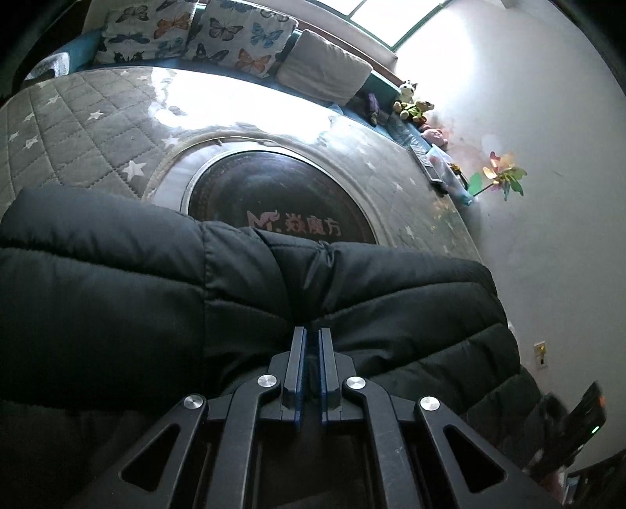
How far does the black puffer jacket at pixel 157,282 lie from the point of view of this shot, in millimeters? Roughly 86 mm.
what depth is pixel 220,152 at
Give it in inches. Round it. Depth: 9 in.
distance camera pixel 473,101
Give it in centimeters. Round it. About 115 cm from the camera.
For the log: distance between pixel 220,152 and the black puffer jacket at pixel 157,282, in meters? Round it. Best guess: 0.20 m.
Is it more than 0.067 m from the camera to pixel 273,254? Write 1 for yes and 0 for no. 1
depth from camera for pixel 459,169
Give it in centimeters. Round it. Estimated at 117 cm.
